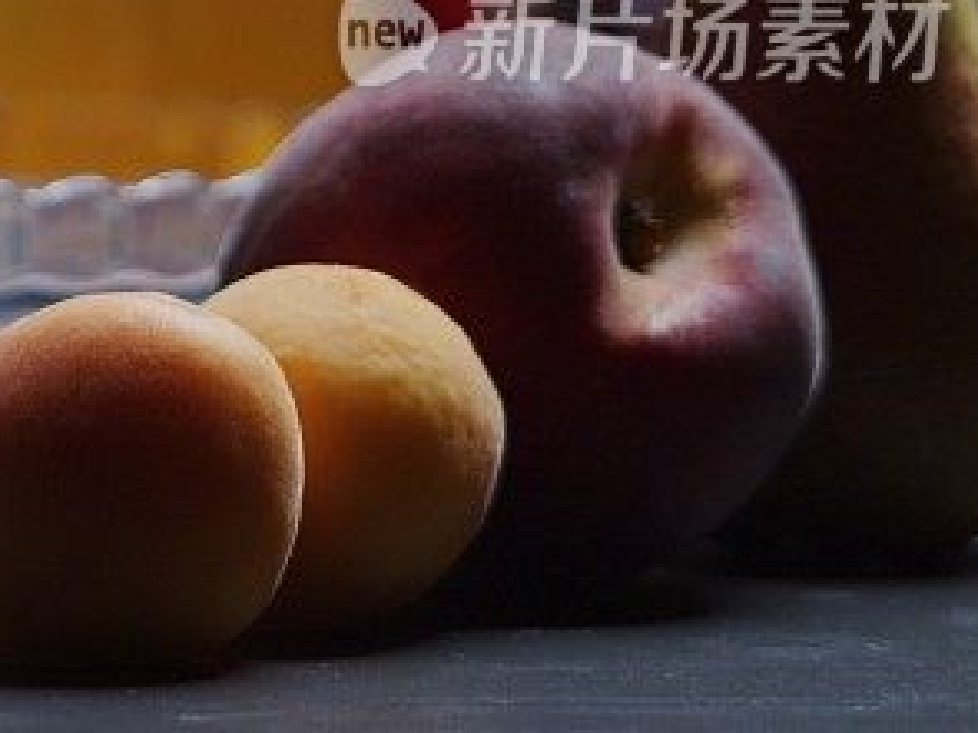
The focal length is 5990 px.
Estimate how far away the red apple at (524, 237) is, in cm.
79.8
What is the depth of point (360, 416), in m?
0.763
